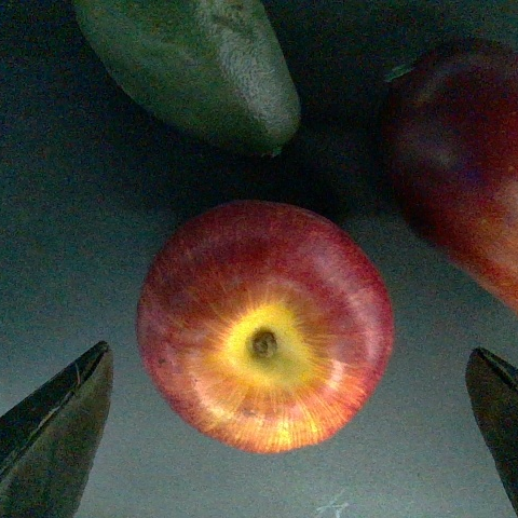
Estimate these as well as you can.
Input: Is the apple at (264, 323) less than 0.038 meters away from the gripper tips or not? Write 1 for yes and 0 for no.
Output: 1
